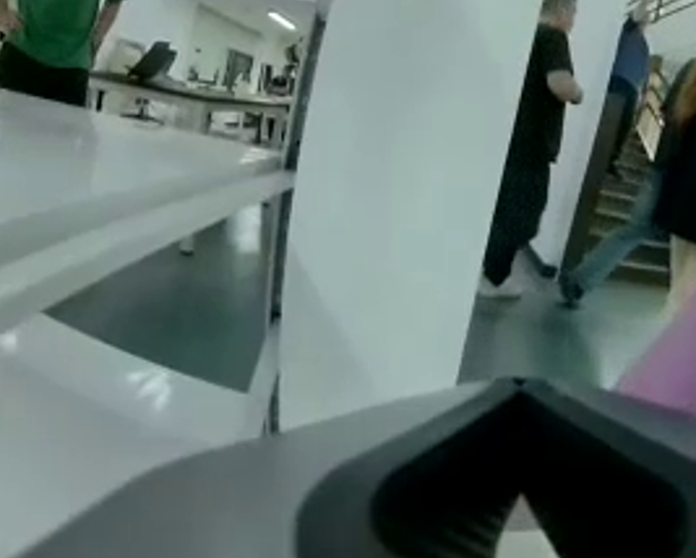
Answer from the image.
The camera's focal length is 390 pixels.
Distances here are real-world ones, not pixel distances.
| the spot at pixel [608, 350] ↔ the spot at pixel [358, 74] distance | 1720 mm |
| farther from lens, the spot at pixel [358, 74] or the spot at pixel [608, 350] | the spot at pixel [608, 350] |
| real distance the spot at pixel [358, 400] to the spot at pixel [595, 230] | 2725 mm |
| the spot at pixel [345, 71] distance from viewpoint | 355 mm |
| the spot at pixel [342, 376] depth (from camera) | 482 mm |
| nearer to lens (the spot at pixel [358, 400] / the spot at pixel [475, 35]) | the spot at pixel [475, 35] |
